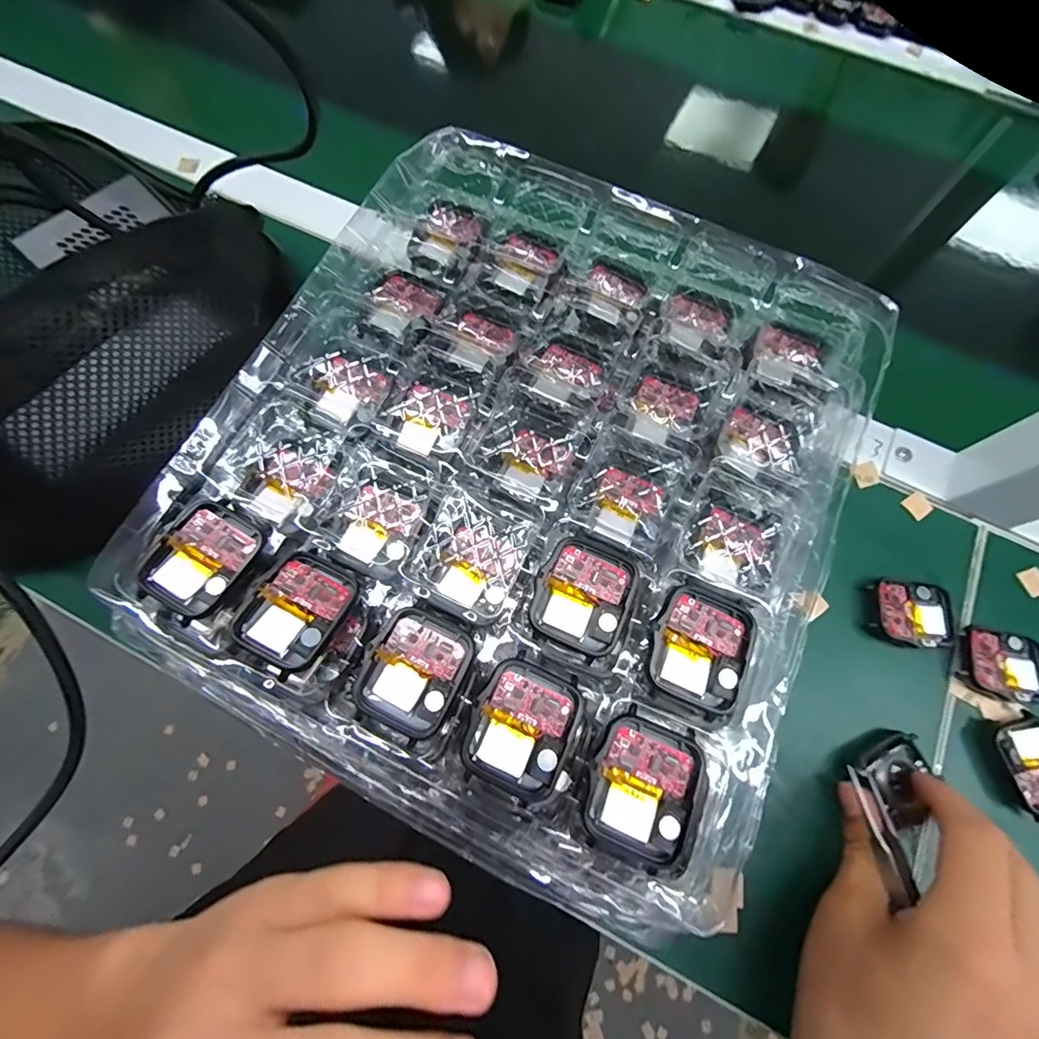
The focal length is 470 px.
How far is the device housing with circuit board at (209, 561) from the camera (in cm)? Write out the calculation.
Opposite edges: (233, 514), (169, 607)
Real span ≈ 4.7 cm
Span in the image = √((233 - 169)² + (607 - 514)²) = 113 px
Depth = focal length · real span / span in the image = 470 · 4.7 / 113 = 19.5 cm
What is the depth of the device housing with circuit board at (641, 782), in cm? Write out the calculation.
Opposite edges: (656, 726), (624, 854)
Real span ≈ 4.8 cm
Span in the image = √((656 - 624)² + (854 - 726)²) = 132 px
Depth = focal length · real span / span in the image = 470 · 4.8 / 132 = 17.1 cm
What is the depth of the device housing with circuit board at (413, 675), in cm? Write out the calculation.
Opposite edges: (448, 622), (394, 730)
Real span ≈ 4.8 cm
Span in the image = √((448 - 394)² + (730 - 622)²) = 121 px
Depth = focal length · real span / span in the image = 470 · 4.8 / 121 = 18.6 cm
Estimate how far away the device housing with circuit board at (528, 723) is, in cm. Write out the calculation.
Opposite edges: (553, 677), (502, 787)
Real span ≈ 4.6 cm
Span in the image = √((553 - 502)² + (787 - 677)²) = 121 px
Depth = focal length · real span / span in the image = 470 · 4.6 / 121 = 17.9 cm
